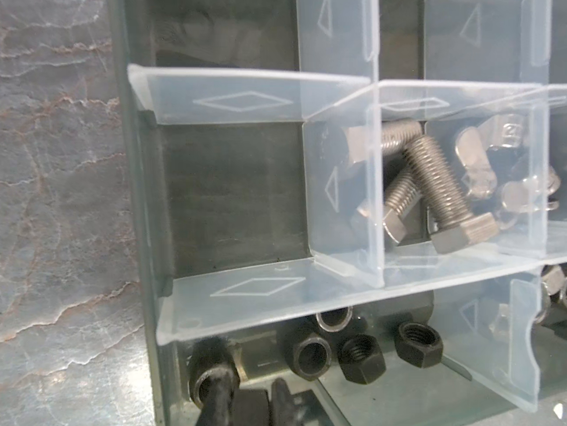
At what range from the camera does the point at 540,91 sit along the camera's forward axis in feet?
0.40

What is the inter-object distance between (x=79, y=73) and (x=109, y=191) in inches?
1.84

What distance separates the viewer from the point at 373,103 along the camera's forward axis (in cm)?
10.4

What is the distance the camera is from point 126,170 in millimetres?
122

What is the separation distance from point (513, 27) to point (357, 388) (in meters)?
0.16

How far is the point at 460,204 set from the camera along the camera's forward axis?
13.8 cm

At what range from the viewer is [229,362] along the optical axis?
133 millimetres

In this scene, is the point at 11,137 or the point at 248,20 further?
the point at 248,20

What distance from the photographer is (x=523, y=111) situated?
133 mm

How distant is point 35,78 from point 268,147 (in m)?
0.10

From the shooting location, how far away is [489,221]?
5.37 inches

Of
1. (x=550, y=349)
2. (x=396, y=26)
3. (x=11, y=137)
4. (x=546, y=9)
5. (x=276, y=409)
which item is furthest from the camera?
(x=550, y=349)

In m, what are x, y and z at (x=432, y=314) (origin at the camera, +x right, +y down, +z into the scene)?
(0.084, 0.055, 0.178)

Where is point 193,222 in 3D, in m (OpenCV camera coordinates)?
(-0.042, 0.004, 0.131)

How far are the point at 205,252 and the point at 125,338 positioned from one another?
52 mm

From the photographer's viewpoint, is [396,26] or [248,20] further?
[396,26]

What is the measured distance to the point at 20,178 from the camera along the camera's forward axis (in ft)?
0.36

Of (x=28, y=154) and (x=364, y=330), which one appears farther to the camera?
(x=364, y=330)

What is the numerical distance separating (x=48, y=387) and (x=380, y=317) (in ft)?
0.55

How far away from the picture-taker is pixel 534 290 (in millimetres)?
127

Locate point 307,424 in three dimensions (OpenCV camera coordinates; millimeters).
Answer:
(9, 84, 123)

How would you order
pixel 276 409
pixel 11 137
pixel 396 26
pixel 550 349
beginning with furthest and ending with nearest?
1. pixel 550 349
2. pixel 396 26
3. pixel 11 137
4. pixel 276 409

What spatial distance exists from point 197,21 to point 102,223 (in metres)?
0.09
